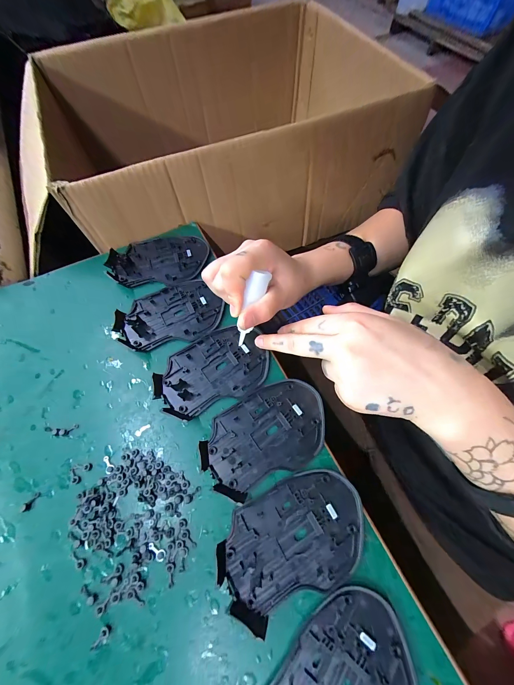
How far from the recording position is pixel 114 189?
27.0 centimetres

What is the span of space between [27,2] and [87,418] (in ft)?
3.067

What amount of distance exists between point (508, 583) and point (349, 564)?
0.252m

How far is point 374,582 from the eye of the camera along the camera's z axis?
18.2cm

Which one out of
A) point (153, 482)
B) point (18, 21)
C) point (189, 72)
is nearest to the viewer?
point (153, 482)

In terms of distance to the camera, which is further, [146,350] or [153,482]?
[146,350]

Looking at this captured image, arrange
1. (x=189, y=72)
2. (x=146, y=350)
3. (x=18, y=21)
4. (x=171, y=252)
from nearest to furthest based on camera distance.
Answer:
(x=146, y=350) → (x=171, y=252) → (x=189, y=72) → (x=18, y=21)

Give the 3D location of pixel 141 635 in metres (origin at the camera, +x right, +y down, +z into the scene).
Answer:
(-0.079, 0.200, 0.167)

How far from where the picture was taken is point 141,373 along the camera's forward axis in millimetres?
244

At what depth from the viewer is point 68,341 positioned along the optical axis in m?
0.260

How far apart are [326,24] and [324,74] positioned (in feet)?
0.367

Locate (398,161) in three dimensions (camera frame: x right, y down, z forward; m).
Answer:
(0.215, -0.277, 0.374)

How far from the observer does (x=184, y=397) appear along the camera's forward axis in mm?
232

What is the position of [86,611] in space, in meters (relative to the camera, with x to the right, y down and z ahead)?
(-0.119, 0.187, 0.171)

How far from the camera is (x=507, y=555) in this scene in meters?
0.275

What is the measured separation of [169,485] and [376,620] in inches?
6.89

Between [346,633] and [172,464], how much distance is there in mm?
168

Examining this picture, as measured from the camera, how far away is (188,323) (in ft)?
0.863

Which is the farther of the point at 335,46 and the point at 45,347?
the point at 335,46

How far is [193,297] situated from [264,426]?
159 mm

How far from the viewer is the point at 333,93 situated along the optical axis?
68.4 cm

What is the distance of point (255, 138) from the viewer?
0.281 m

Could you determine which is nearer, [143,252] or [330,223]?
[143,252]
